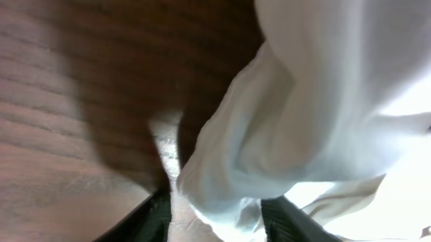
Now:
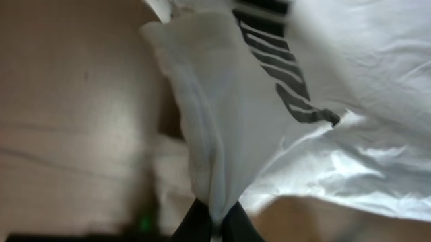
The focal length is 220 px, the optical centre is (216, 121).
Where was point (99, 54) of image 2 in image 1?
out of view
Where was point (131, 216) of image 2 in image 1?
out of view
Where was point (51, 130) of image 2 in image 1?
out of view
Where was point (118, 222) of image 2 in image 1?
out of view
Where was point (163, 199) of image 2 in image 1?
out of view
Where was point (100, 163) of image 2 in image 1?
out of view
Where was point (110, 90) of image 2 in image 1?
out of view
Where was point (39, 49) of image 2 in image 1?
out of view
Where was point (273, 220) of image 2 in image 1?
out of view
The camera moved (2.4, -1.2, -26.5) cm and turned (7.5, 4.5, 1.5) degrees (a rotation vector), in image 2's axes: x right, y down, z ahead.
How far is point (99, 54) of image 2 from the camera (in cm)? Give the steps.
In image 1: out of view, so can't triangulate
Depth by eye ≈ 26.4 cm
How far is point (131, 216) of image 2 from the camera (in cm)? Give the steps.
In image 1: out of view, so can't triangulate
Depth by eye ≈ 37.8 cm
